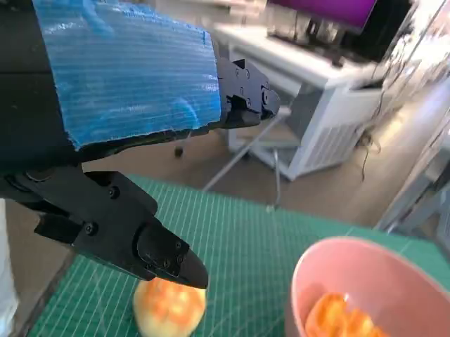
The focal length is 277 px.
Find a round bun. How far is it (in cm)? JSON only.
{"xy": [169, 309], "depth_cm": 25.9}
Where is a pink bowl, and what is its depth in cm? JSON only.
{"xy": [365, 281], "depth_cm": 33.0}
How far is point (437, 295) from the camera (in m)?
0.291
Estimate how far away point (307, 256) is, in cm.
30.2
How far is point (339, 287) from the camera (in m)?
0.334
